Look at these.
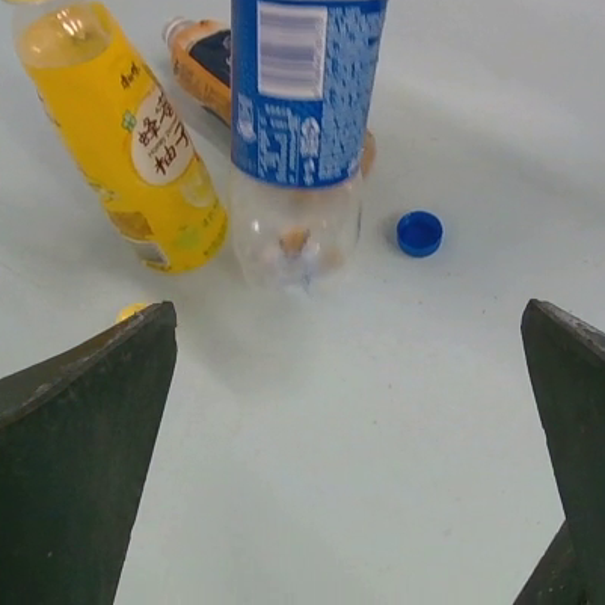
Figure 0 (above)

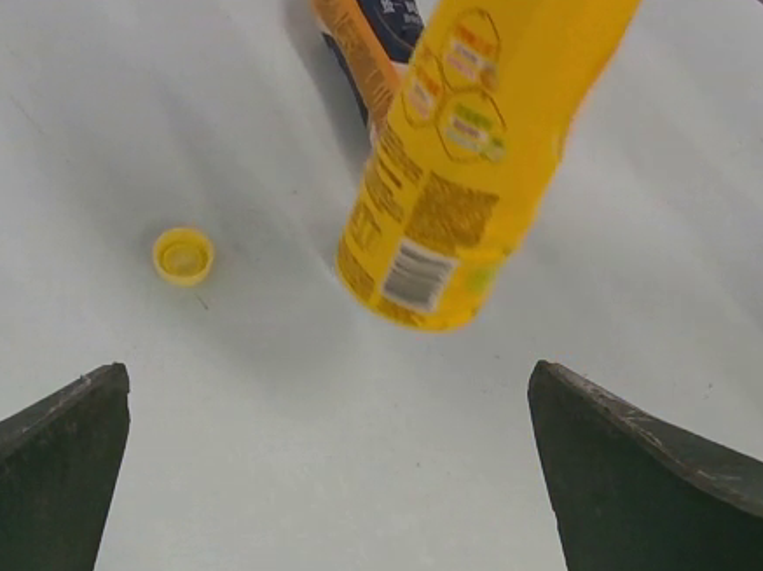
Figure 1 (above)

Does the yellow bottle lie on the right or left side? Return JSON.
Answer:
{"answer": "right"}
